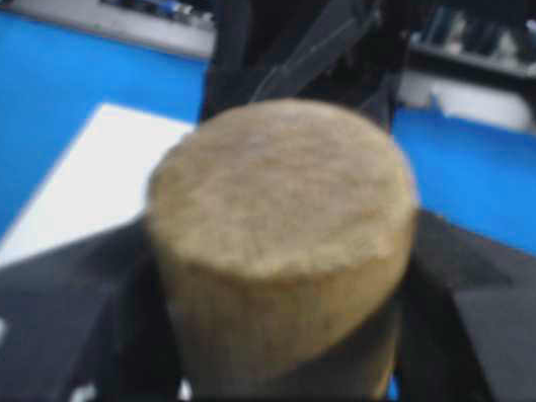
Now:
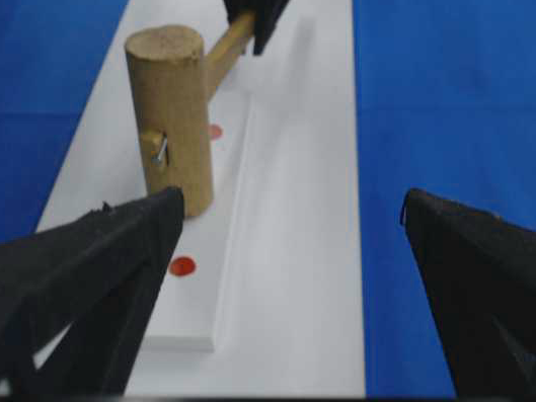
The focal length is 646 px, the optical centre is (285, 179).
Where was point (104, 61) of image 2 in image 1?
[38, 192]
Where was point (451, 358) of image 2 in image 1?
on the gripper
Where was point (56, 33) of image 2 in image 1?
out of view
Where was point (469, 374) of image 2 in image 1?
on the gripper
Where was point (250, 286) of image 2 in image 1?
out of view
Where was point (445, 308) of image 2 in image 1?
on the gripper
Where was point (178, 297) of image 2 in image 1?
out of view
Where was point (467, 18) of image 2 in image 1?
hidden
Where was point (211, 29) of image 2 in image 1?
hidden
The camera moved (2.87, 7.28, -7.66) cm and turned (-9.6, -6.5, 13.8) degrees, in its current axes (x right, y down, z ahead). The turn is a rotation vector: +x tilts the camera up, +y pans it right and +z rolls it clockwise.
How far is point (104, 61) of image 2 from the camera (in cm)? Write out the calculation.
In image 1: (38, 192)
Lens distortion: small
Corrected for the turn = (38, 192) rotated by (9.6, 6.5, -13.8) degrees = (115, 134)
Shift in y = 134 - 61 = 73 px
Pixels from centre = 134 - 179 = -45 px
Depth = (focal length * move down - pixels from centre * move ahead) / shift = (646 * 7.28 - (-45) * (-7.66)) / 73 = (4702.88 - 344.7) / 73 = 4358.18 / 73 = 59.7 cm
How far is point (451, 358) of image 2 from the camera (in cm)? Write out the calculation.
In image 1: it moves with the camera, so can't triangulate
Depth: about 13.1 cm
